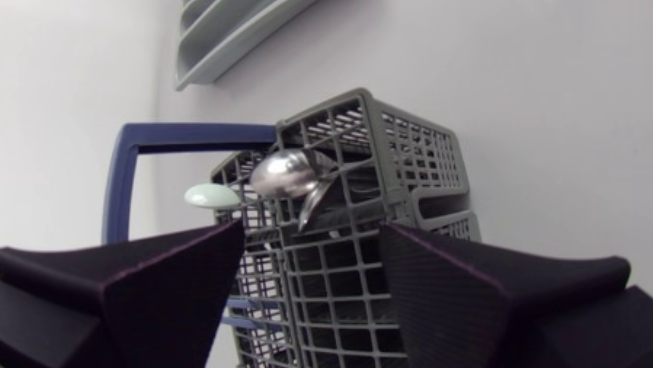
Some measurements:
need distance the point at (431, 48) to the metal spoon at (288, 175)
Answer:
17.4 cm.
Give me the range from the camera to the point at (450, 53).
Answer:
23.2 cm.
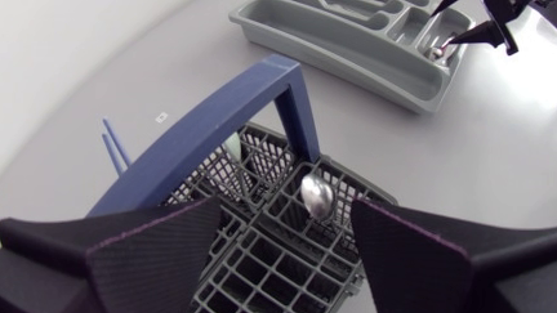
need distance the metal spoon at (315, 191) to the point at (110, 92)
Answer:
48.0 cm.
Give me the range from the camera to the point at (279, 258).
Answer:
16.4 cm.
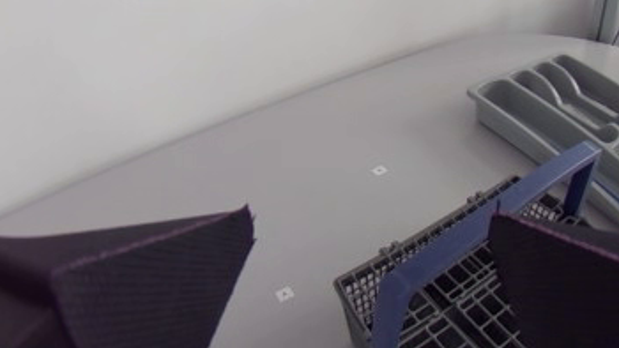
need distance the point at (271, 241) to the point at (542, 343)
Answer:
45.2 cm.
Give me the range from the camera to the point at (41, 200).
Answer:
62.0 cm.
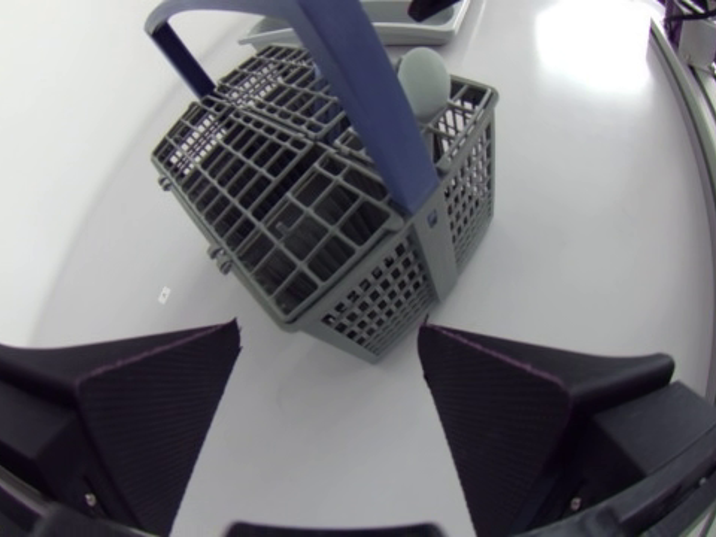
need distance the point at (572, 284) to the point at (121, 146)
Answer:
76.4 cm.
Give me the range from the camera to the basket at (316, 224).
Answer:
14.3 cm.
